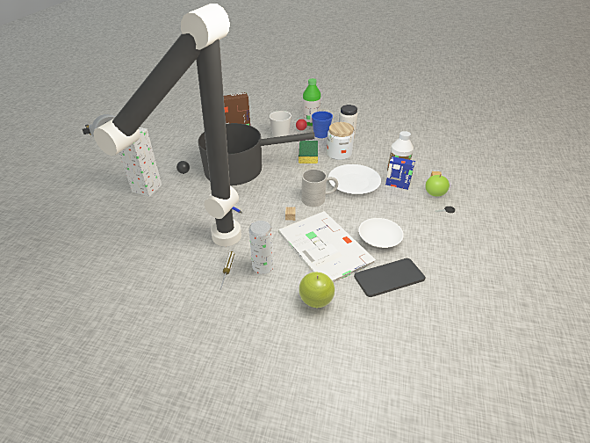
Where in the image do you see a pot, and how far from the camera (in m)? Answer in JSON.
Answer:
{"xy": [249, 159], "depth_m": 1.194}

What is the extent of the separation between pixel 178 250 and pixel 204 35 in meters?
0.547

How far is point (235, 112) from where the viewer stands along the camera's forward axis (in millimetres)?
1348

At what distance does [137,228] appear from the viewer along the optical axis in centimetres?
107.5

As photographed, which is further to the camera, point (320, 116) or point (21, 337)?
point (320, 116)

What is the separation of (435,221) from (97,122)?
882mm

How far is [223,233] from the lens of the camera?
101.1 centimetres

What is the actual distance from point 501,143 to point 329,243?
79.8 centimetres

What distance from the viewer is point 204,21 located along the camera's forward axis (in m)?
0.653

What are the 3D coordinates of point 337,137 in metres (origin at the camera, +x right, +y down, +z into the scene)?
(0.136, -0.271, 1.283)

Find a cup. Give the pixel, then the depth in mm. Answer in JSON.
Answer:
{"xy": [280, 125], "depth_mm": 1379}

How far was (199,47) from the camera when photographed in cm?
68.7

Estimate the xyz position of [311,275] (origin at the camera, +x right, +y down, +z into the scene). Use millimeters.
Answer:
(34, 118, 861)

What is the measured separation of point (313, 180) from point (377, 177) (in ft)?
0.682

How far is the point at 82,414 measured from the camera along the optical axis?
69.1cm

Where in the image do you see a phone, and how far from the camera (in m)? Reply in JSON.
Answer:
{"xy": [389, 277], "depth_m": 0.943}

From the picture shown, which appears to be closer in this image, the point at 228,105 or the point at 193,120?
the point at 228,105

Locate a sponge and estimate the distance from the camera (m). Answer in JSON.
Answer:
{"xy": [308, 152], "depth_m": 1.314}

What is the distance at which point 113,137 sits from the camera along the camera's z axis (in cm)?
73.0

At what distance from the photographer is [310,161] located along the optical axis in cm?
131.6

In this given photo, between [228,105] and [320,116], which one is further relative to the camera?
[320,116]
